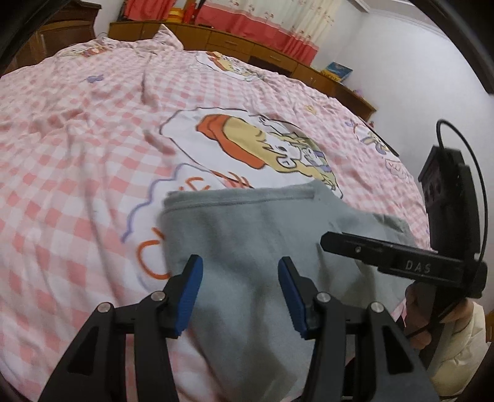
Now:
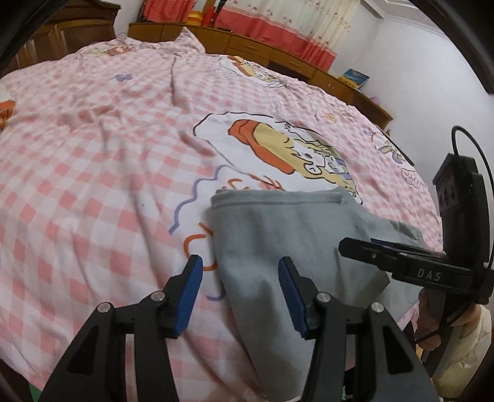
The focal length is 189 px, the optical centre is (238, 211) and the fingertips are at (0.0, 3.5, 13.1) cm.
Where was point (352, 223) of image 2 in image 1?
[329, 219]
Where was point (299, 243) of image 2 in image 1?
[262, 246]
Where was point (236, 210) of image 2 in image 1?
[188, 213]
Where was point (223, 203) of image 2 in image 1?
[174, 206]
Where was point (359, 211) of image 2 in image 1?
[337, 206]
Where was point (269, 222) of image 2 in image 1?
[225, 225]
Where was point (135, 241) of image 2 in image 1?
[89, 250]
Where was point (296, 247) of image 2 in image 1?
[258, 251]
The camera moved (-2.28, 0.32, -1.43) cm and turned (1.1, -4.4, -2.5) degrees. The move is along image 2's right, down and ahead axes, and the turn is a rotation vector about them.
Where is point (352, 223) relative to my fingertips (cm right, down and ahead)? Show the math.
In image 1: (329, 219)
Lens distortion: too large to triangulate
Depth by eye ≈ 19.6 cm
Right of the camera ≈ 13.6 cm
Down from the camera ≈ 1.5 cm
From the fingertips = (right, down, depth) − fingertips = (13.6, 1.5, 19.6) − (0.0, 3.5, 13.1) = (13.6, -2.0, 6.5) cm
If I closed now, would that point be between the fingertips? no
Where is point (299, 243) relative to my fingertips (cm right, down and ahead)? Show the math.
In image 1: (262, 246)
Lens distortion: small
Corrected for the turn = (262, 246) rotated by (-1.1, 4.4, 2.5) degrees = (275, 252)
Disparity in x = 275 − 299 = -24 px
Pixels from centre = 275 − 238 = 37 px
Depth = (focal length × move right − pixels from centre × move ahead) / disparity = (189 × (-2.28) − 37 × (-1.43)) / (-24) = (-430.92 − (-52.91)) / (-24) = -378.01 / (-24) = 15.8 cm
Right of the camera ≈ 5.3 cm
Down from the camera ≈ 2.8 cm
From the fingertips = (right, down, depth) − fingertips = (5.3, 2.8, 15.8) − (0.0, 3.5, 13.1) = (5.3, -0.7, 2.7) cm
If I closed now, would that point be between the fingertips? no
